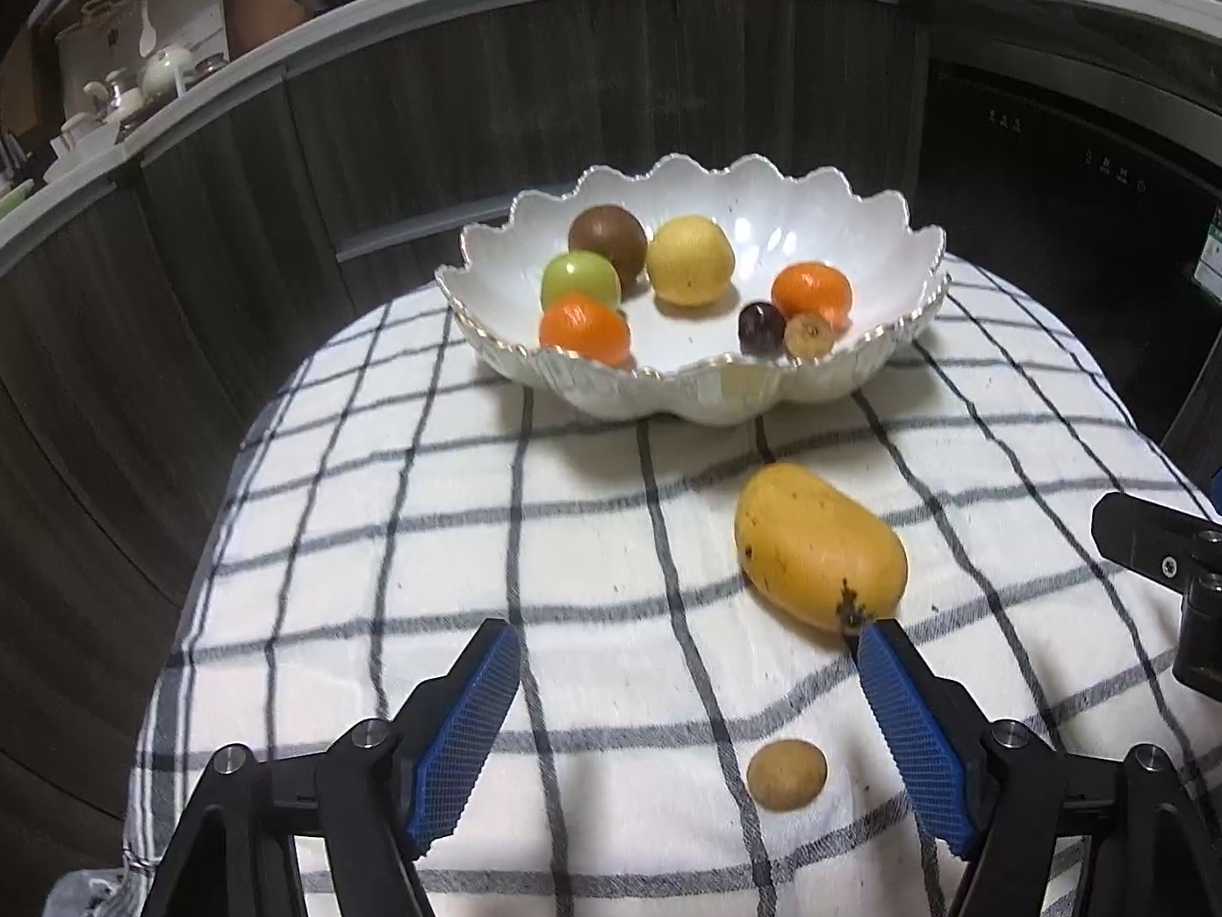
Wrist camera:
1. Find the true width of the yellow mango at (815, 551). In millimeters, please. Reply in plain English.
The width across the yellow mango at (815, 551) works out to 46 millimeters.
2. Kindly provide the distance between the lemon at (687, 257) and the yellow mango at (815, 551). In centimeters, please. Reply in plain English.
Measured in 3D, the distance from the lemon at (687, 257) to the yellow mango at (815, 551) is 19.3 centimeters.
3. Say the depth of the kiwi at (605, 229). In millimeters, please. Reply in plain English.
The kiwi at (605, 229) appears at a camera distance of 306 millimeters.
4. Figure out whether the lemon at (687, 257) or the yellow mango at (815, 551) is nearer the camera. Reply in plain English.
Looking at the yellow mango at (815, 551) and the lemon at (687, 257), what sits nearer the lens is the yellow mango.
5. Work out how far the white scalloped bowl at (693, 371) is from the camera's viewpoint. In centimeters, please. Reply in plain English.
The depth of the white scalloped bowl at (693, 371) is 18.8 centimeters.
